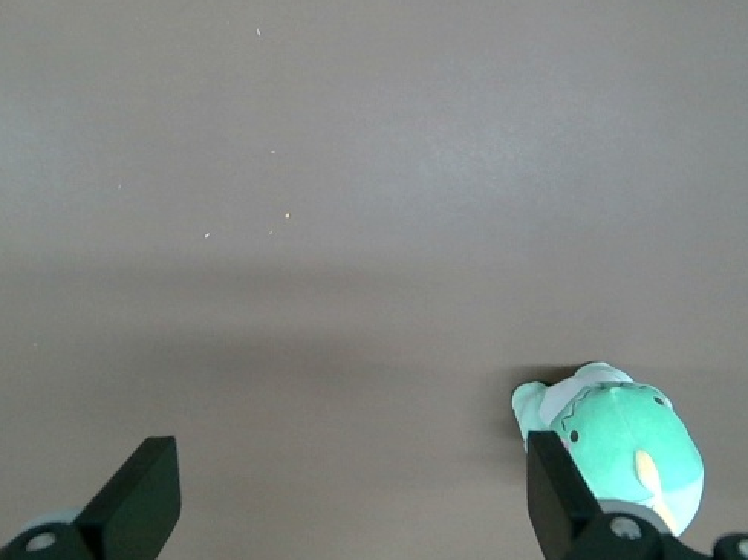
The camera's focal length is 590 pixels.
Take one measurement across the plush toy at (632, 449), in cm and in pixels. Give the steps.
Actual span ~ 14.7 cm
Edge pixels: (554, 385), (699, 503)
Apparent span = sqrt((699 - 554)**2 + (503 - 385)**2) = 187 px
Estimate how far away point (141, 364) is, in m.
0.590
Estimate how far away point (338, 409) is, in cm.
58.9
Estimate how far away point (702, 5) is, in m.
0.561
